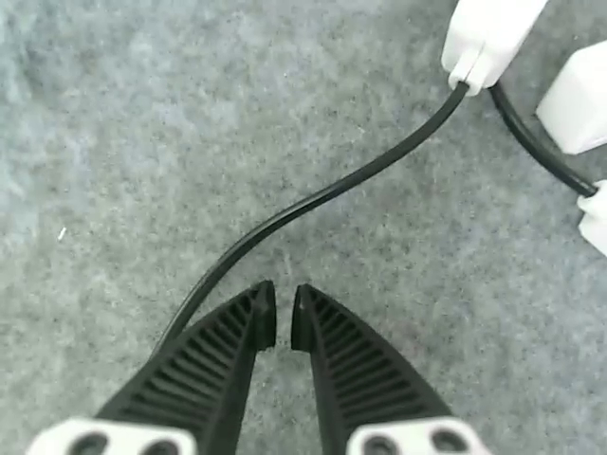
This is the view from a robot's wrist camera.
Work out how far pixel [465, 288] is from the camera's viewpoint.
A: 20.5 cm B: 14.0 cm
B: 14.0 cm
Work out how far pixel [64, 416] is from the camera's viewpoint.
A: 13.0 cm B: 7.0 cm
A: 13.0 cm
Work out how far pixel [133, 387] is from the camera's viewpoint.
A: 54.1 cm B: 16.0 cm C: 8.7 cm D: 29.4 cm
C: 8.7 cm
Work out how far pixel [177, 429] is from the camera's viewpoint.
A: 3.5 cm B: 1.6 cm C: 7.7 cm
C: 7.7 cm
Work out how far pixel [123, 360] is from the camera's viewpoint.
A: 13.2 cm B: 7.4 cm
A: 13.2 cm
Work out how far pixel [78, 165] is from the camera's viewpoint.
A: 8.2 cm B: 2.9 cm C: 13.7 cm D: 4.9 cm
C: 13.7 cm
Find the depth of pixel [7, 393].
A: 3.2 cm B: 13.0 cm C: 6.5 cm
B: 13.0 cm
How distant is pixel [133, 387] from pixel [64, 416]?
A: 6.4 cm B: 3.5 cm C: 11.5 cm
A: 6.4 cm
